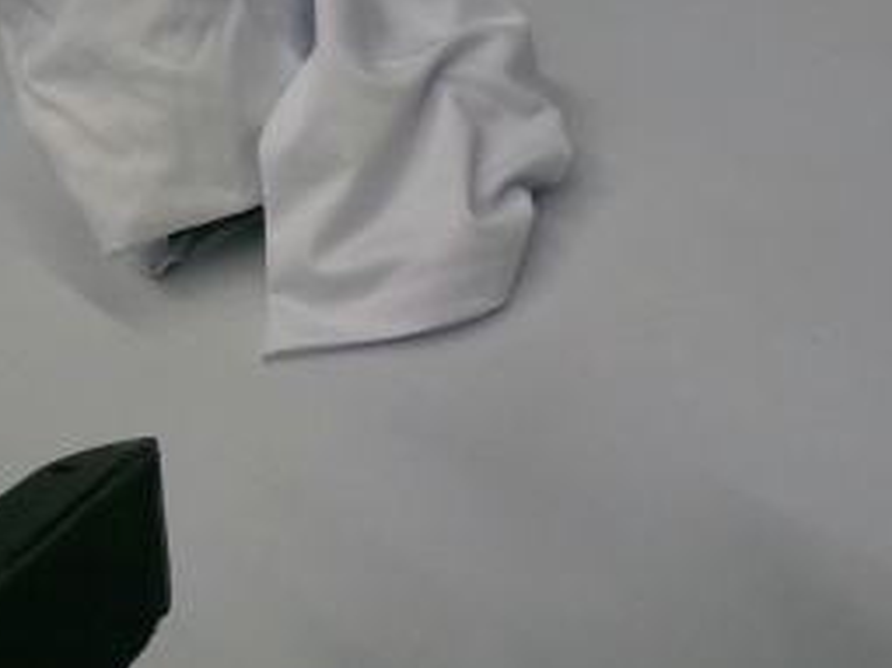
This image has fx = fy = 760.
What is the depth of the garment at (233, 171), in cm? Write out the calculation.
Real size ≈ 15.2 cm
Edges: (54, 171), (564, 171)
Apparent size = 564 − 54 = 510 px
Distance from the camera = focal length × real size ÷ apparent size = 760 × 15.2 ÷ 510 = 22.7 cm
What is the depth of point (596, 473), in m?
0.176
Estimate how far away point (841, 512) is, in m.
0.161
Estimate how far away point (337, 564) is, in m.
0.169
